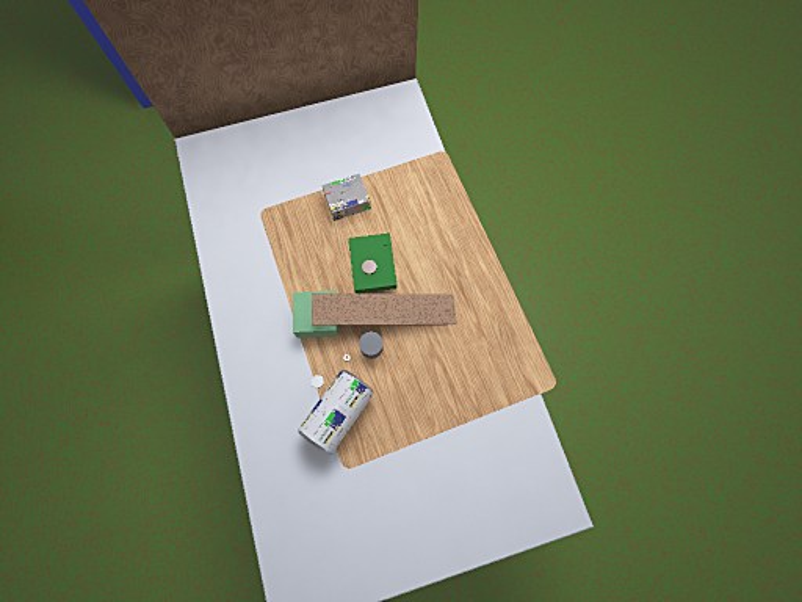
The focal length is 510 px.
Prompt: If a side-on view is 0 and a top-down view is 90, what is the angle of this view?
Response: About 71 deg.

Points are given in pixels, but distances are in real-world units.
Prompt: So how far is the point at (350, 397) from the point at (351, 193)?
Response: About 38.2 cm.

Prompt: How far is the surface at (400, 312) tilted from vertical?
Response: About 79 deg.

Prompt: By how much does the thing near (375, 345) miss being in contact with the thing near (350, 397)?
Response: About 4.2 cm.

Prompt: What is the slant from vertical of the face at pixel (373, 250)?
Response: About 90 deg.

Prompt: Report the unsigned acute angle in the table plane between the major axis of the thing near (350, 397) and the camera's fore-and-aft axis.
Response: About 34 deg.

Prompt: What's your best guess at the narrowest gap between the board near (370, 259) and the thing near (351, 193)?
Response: About 5.2 cm.

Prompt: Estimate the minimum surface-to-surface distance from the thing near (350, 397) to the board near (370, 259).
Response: About 14.6 cm.

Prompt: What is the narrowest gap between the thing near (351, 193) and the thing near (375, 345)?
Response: About 23.6 cm.

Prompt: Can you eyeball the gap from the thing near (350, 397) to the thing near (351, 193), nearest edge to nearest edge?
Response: About 29.3 cm.

